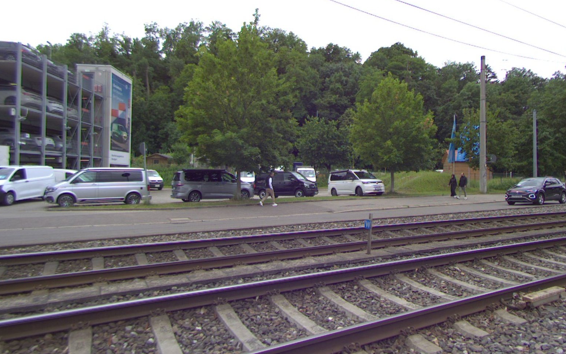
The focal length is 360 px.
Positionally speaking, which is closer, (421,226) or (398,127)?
(421,226)

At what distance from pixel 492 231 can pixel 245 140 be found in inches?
538

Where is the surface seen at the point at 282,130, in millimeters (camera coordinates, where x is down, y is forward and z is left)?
(-2456, 19824, 13)

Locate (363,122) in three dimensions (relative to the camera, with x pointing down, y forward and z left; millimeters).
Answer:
(-3702, 25047, -5692)

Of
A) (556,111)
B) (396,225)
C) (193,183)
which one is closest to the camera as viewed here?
(396,225)

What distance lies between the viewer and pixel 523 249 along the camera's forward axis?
680 cm

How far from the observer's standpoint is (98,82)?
35.0 meters

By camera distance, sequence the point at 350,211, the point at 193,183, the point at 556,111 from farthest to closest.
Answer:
the point at 556,111 > the point at 193,183 > the point at 350,211

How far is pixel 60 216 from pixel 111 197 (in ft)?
19.3

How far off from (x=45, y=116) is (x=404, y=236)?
99.7ft

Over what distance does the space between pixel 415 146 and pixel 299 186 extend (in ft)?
28.0

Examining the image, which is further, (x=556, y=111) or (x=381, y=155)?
(x=556, y=111)

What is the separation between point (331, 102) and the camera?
74.3 metres

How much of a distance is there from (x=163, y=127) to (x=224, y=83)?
67085 millimetres

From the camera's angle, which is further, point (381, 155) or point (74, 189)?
point (381, 155)

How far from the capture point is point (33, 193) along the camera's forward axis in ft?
70.1

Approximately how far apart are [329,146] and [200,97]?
27.8 metres

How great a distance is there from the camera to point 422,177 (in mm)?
33372

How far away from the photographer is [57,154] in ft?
94.1

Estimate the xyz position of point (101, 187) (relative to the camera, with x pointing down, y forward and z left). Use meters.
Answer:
(0.52, 19.19, 9.25)

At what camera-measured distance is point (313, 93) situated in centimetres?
7848

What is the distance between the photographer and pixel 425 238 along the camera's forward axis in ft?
26.2

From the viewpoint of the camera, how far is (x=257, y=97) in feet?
61.7
